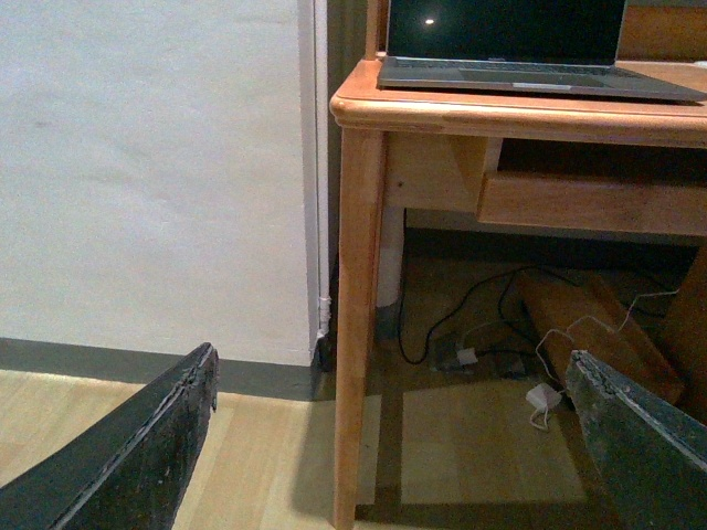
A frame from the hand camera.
does the camera sit more than 2 metres from pixel (19, 453)
(Y/N) N
How much distance lies between pixel (64, 51) and pixel (523, 308), point to point? (in m) Estimated: 1.246 metres.
Where along the depth axis is pixel (230, 490), counting from the camera? (in m) 0.821 metres, roughly.
In this picture, how far from the camera is pixel (64, 51)? (in m) 0.656 metres.
Is distance camera to pixel (523, 308) smaller than 0.6 metres? (Y/N) N
I'd like to know which is nearer the camera: pixel (614, 452) or pixel (643, 357). Pixel (614, 452), by the look of it.
